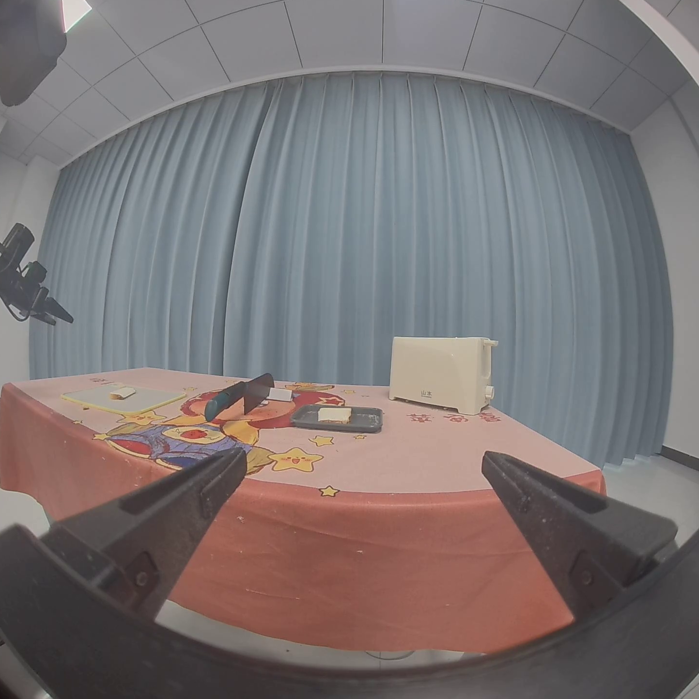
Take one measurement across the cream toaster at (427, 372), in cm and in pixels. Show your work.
Physical span: about 23.4 cm
Opposite edges: (390, 370), (491, 377)
Apparent span = sqrt((491 - 390)^2 + (377 - 370)^2) = 101 px
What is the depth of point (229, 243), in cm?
132.4
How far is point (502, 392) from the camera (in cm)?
128.0
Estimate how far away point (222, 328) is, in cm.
131.6
